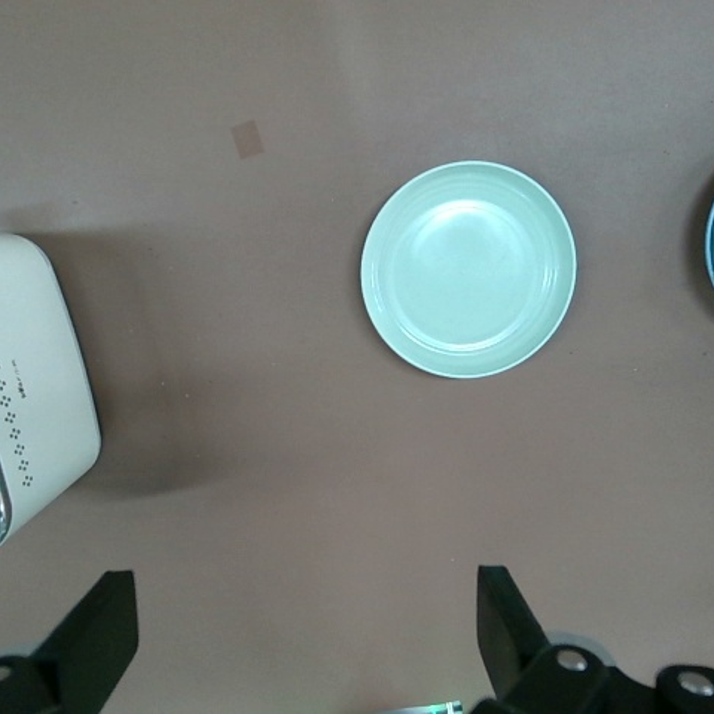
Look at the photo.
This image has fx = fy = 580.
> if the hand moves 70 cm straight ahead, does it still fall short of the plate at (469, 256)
no
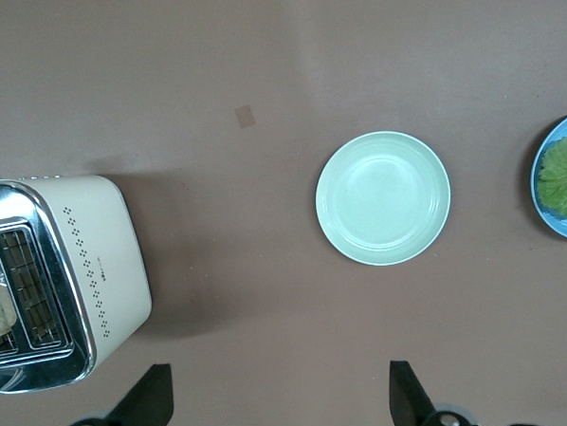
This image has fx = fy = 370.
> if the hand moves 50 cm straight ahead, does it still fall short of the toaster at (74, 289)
no
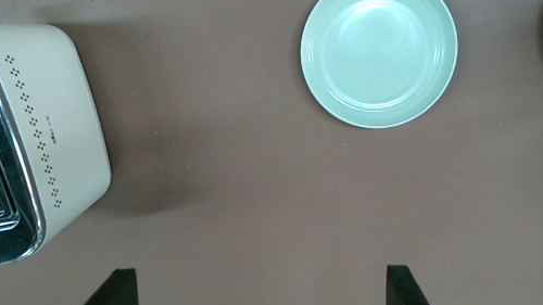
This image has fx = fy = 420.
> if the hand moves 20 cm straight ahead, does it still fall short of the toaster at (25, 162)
yes
